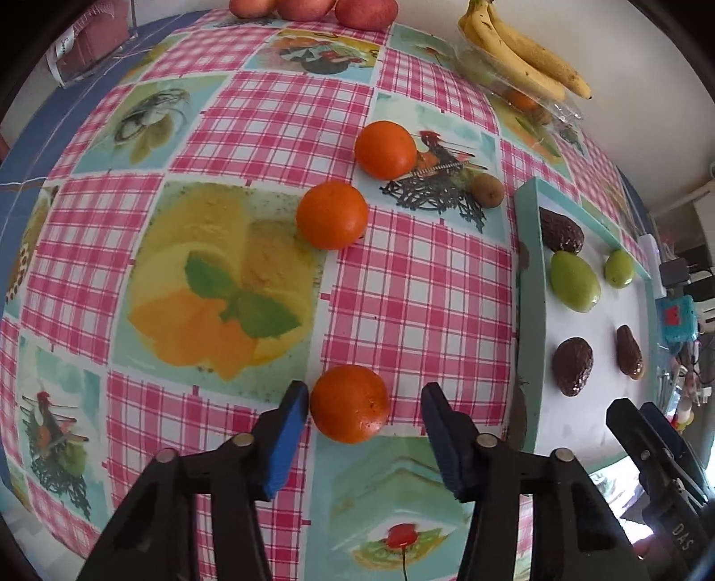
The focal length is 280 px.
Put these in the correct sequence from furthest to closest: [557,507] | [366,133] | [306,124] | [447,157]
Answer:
[447,157], [306,124], [366,133], [557,507]

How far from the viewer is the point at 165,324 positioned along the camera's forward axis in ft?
0.39

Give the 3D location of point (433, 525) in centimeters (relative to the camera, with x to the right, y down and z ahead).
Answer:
(4.5, 13.4, 13.2)

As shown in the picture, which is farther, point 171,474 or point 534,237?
point 534,237

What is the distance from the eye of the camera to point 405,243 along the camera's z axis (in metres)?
0.16

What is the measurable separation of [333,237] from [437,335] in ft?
0.26

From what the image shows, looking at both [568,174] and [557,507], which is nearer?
[557,507]

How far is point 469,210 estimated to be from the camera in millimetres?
177

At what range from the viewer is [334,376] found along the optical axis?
114 millimetres

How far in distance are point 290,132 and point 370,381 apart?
166 millimetres

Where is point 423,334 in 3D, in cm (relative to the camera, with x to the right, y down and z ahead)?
(3.4, 1.1, 15.2)

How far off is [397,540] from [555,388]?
0.16 meters

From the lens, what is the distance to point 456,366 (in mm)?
154

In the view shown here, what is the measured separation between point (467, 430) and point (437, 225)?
12.9 cm

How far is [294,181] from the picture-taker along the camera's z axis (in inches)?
5.82

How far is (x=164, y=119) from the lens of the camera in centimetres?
13.0

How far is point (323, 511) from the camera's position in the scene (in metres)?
0.12

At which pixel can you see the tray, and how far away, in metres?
(529,286), 0.161 metres
